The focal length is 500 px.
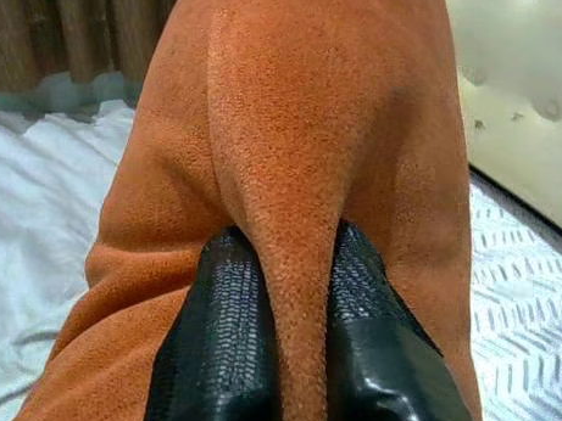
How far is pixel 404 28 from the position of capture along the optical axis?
0.413 feet

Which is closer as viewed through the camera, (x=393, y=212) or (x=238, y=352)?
(x=238, y=352)

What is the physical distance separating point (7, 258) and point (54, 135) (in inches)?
16.02

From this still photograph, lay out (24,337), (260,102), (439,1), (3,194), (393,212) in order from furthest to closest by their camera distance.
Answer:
(3,194)
(24,337)
(439,1)
(393,212)
(260,102)

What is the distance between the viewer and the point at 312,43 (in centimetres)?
9.2

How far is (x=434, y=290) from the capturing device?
0.121 meters

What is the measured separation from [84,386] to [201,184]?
0.047 metres

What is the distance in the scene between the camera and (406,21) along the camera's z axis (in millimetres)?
129

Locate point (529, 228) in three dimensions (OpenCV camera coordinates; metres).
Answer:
(0.363, 0.026, 0.737)

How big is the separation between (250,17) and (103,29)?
1.048 m

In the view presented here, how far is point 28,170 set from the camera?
2.807 feet

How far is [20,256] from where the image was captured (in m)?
0.638

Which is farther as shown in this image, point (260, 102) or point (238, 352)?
point (260, 102)

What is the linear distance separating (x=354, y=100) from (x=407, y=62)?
0.121 ft

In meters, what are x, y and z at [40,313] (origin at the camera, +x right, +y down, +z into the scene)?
(-0.271, 0.117, 0.528)

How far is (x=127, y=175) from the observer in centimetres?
12.5

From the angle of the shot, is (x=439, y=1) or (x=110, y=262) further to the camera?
(x=439, y=1)

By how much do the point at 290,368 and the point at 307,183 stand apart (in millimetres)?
26

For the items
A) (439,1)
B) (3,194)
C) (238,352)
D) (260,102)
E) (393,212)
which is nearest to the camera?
(238,352)

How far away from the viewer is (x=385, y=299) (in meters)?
0.063

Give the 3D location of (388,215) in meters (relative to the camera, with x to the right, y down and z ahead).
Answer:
(0.024, 0.001, 0.111)

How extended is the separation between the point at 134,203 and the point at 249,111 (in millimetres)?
53

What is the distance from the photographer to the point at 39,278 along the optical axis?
0.589 m
